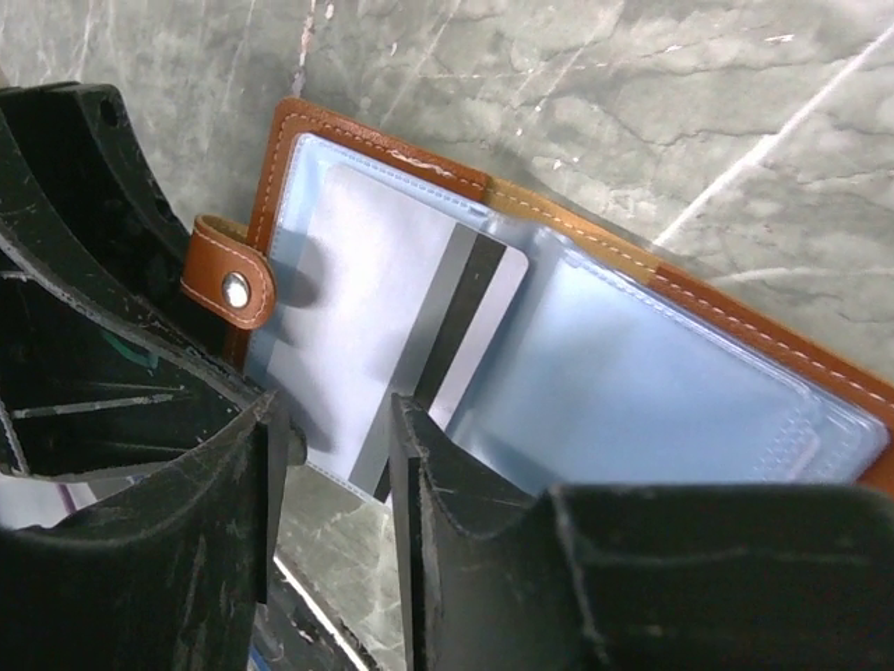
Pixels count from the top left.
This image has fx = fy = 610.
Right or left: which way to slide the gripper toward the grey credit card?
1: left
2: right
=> 2: right
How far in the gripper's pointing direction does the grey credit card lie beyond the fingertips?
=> 1.9 cm
